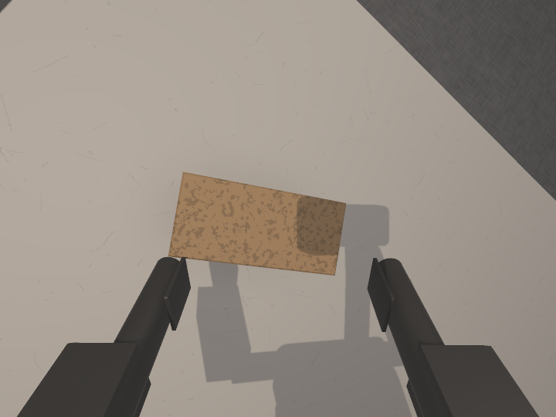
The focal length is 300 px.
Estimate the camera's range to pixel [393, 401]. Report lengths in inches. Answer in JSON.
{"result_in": 10.3}
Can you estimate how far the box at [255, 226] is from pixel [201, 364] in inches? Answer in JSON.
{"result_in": 5.0}
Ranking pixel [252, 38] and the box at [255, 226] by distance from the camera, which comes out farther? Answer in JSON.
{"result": "pixel [252, 38]"}
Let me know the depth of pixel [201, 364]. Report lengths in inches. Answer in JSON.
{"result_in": 8.5}
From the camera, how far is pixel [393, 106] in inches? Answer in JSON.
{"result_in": 10.1}
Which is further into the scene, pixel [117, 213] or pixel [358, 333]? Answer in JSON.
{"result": "pixel [358, 333]"}
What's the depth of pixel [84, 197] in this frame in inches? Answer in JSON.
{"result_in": 7.6}
